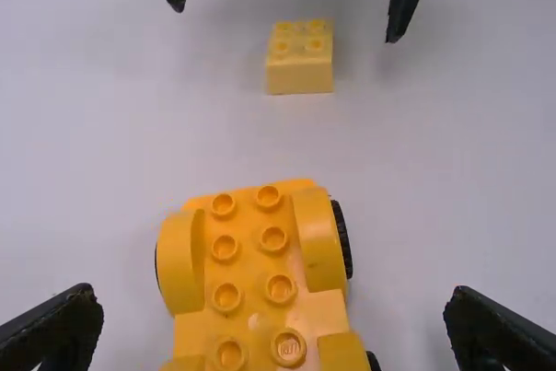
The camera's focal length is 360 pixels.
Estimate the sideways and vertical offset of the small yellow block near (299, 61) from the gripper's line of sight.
0.01 metres right / 0.05 metres up
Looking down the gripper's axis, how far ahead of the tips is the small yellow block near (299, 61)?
about 0.11 metres
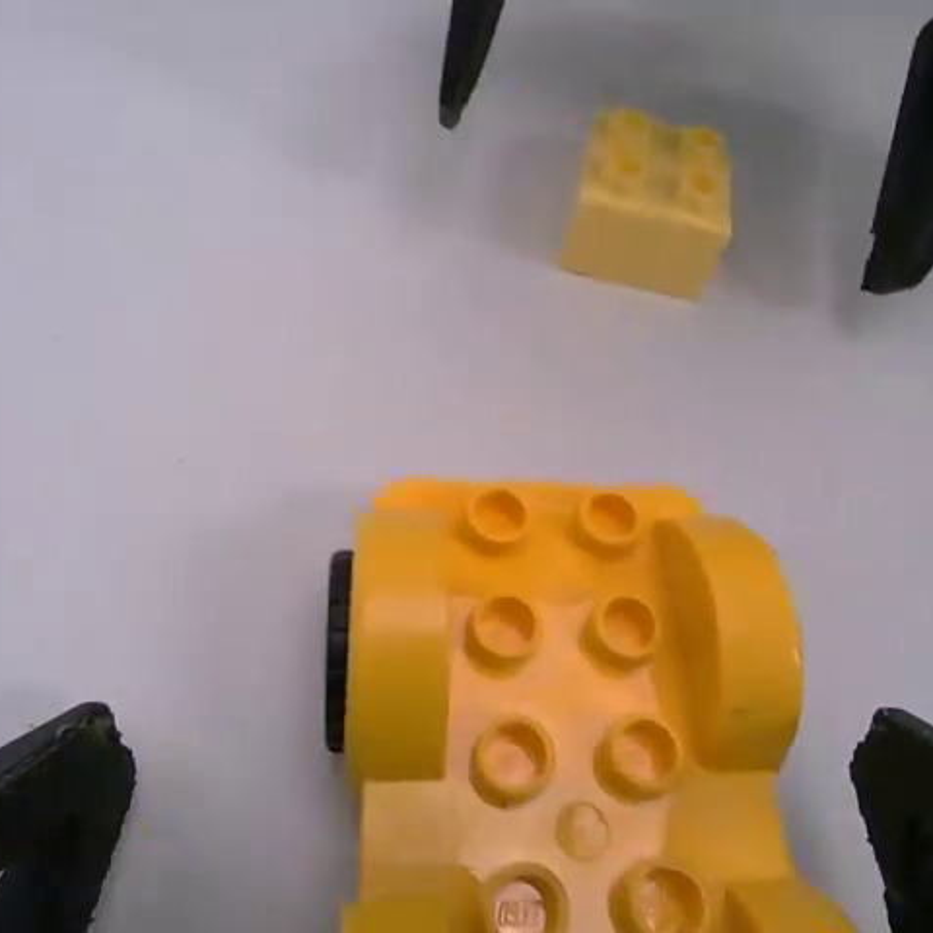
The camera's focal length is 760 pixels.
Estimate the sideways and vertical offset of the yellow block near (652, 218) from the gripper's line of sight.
0.03 metres right / 0.05 metres up
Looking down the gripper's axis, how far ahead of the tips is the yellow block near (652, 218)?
about 0.09 metres
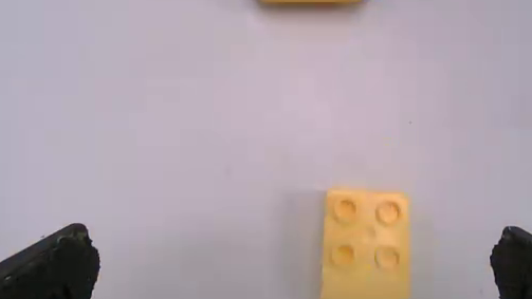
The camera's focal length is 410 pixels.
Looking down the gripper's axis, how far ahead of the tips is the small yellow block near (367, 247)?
about 0.04 metres
